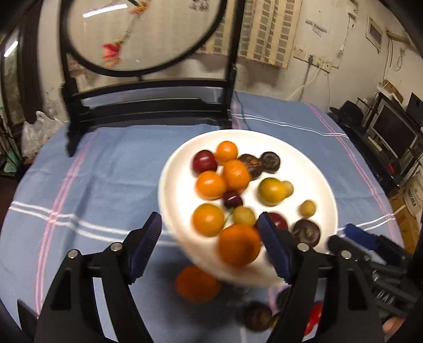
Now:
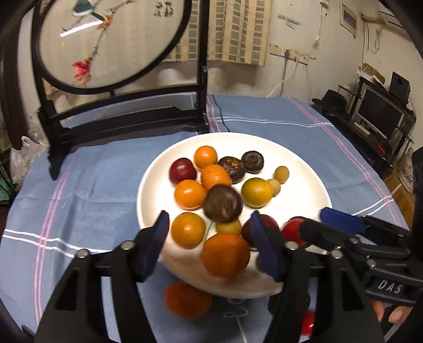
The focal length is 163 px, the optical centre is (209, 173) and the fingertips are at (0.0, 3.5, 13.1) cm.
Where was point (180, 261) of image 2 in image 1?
[197, 248]
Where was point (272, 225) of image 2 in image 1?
[283, 226]
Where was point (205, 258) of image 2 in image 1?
[220, 247]
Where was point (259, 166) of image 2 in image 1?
[275, 167]
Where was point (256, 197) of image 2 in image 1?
[271, 195]
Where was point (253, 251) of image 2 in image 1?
[263, 246]
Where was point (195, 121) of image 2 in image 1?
[217, 115]
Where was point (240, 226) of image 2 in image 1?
[254, 220]
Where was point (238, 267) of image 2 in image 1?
[249, 258]
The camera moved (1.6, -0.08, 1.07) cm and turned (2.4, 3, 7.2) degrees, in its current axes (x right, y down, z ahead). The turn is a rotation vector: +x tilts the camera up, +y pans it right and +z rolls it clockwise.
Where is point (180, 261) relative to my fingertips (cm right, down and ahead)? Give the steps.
In image 1: (197, 248)
Lens distortion: too large to triangulate
Depth: about 13.4 cm
Right of the camera: about -2.7 cm
Down from the camera: about 8.2 cm
Offset = (right, down, depth) - fingertips = (-2.7, 8.2, 13.4) - (0.0, 3.5, 13.1) = (-2.7, 4.7, 0.3) cm
Would the fingertips close on that exact spot? no
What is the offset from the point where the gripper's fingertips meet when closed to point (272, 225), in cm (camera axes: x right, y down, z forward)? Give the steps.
In image 1: (283, 226)
Lens distortion: too large to triangulate
Depth: about 14.9 cm
Right of the camera: about 6.4 cm
Down from the camera: about 5.3 cm
Offset = (right, down, depth) - fingertips = (6.4, 5.3, 14.9) - (0.0, 3.5, 13.1) = (6.4, 1.8, 1.8) cm
Would the fingertips close on that exact spot? no
